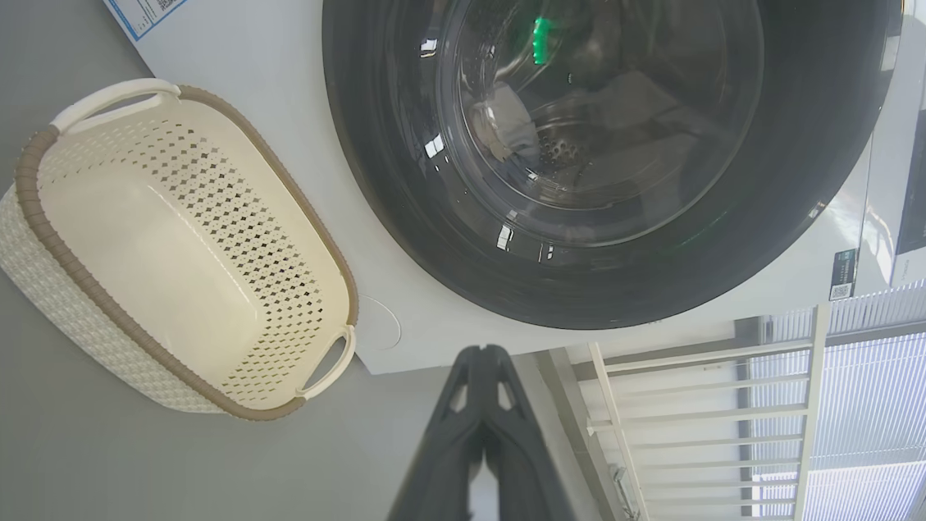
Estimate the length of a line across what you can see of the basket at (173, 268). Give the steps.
Actual size ≈ 22.8 cm
Edges: (89, 353), (279, 163)
Size in the image = √((279 - 89)² + (353 - 163)²) = 269 px
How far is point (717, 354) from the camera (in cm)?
131.4
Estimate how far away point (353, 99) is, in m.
0.35
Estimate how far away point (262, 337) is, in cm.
49.6
